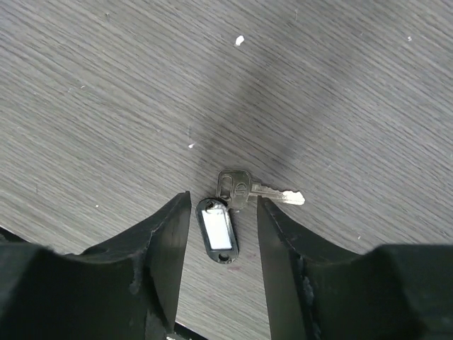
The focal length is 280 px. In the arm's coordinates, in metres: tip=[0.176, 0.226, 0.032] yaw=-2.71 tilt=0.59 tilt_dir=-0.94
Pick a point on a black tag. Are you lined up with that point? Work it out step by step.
Black tag: pixel (216, 231)
Going straight down, the gripper lands at: (227, 190)
Offset right in the image ≈ -0.007 m
Offset up in the image ≈ -0.028 m
Image right, in the arm's axes = (cos(yaw), sin(yaw)) = (cos(-2.71), sin(-2.71)) = (-0.908, -0.418)
Image up, in the arm's axes = (-sin(yaw), cos(yaw)) = (0.418, -0.908)
Move = offset right × image right + offset up × image up = -0.007 × (-0.908, -0.418) + (-0.028) × (0.418, -0.908) = (-0.005, 0.028) m
Goal = tip + move = (0.176, 0.226) + (-0.005, 0.028) = (0.171, 0.254) m
Length of the move = √((-0.005)² + 0.028²) = 0.028 m
Lined up (within 0.02 m)? 0.028 ≥ 0.02, so no
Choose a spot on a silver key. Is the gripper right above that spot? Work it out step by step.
Silver key: pixel (249, 188)
Going straight down, the gripper lands at: (227, 190)
Offset right in the image ≈ 0.013 m
Offset up in the image ≈ 0.002 m
Image right, in the arm's axes = (cos(yaw), sin(yaw)) = (cos(-2.71), sin(-2.71)) = (-0.908, -0.418)
Image up, in the arm's axes = (-sin(yaw), cos(yaw)) = (0.418, -0.908)
Move = offset right × image right + offset up × image up = 0.013 × (-0.908, -0.418) + 0.002 × (0.418, -0.908) = (-0.011, -0.007) m
Goal = tip + move = (0.176, 0.226) + (-0.011, -0.007) = (0.165, 0.219) m
Length of the move = √((-0.011)² + (-0.007)²) = 0.013 m
Lined up (within 0.02 m)? 0.013 < 0.02, so yes
